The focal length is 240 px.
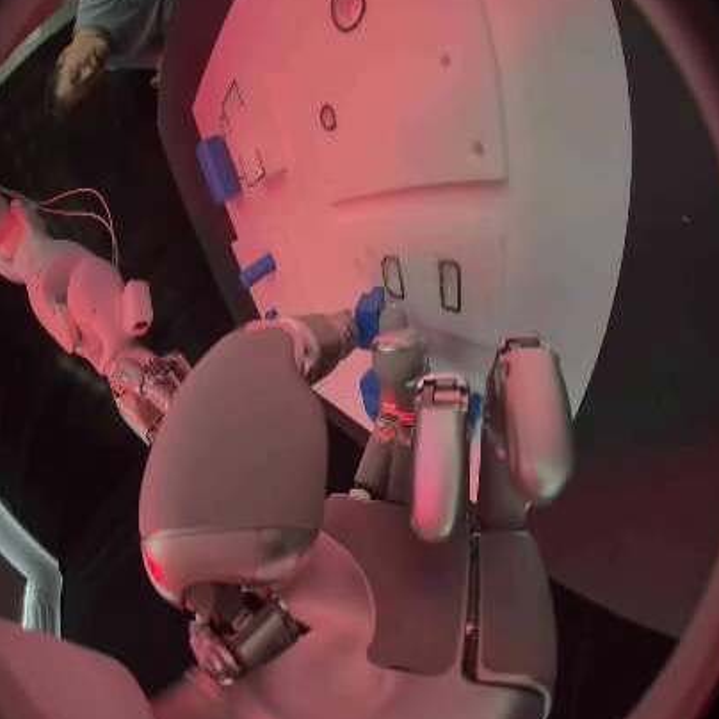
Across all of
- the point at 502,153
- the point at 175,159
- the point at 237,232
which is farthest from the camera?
the point at 175,159

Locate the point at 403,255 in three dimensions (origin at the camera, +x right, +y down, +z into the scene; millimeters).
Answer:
(25, -46, 129)

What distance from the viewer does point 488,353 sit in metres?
0.126

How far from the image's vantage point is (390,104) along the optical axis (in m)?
0.084

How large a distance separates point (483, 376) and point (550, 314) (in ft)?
0.179

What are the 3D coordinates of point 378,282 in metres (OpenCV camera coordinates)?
(0.012, -0.040, 0.153)

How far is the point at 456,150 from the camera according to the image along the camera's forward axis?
8.0 cm

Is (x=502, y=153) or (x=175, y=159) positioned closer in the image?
(x=502, y=153)

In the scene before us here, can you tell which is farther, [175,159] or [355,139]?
[175,159]

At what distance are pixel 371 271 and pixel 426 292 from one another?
41mm

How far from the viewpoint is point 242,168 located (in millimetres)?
168

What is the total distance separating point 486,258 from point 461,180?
0.100 feet

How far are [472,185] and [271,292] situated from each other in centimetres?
25.2

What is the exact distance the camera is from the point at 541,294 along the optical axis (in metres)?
0.090

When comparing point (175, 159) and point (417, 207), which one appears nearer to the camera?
point (417, 207)

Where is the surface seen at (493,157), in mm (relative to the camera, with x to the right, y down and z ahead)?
(53, -62, 72)

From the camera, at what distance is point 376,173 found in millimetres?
110

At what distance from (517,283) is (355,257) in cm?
10.1

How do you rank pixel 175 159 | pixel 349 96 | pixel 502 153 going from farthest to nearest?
pixel 175 159, pixel 349 96, pixel 502 153

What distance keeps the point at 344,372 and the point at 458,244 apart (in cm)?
19.0

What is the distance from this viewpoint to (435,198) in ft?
0.337

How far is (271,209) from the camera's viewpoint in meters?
0.198

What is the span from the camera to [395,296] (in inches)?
5.84
